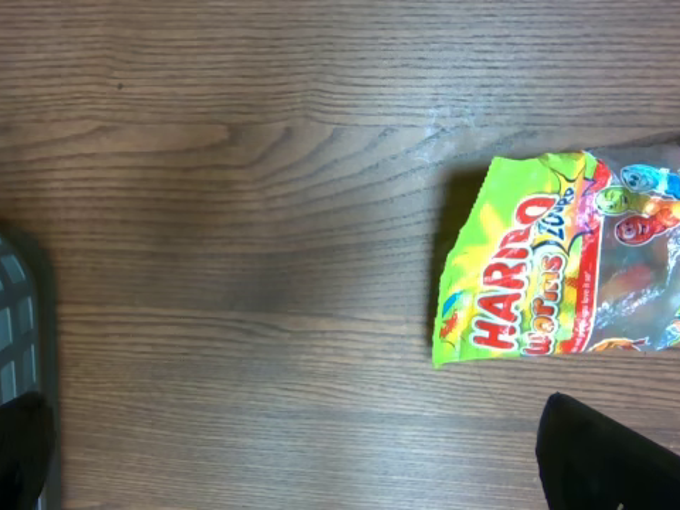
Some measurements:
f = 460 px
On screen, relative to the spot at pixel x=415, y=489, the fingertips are higher.
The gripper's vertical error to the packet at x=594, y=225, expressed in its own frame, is 2.6 cm down.
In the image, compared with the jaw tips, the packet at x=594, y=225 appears higher.
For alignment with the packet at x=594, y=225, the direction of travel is right.
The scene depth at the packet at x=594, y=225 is 25.9 cm.
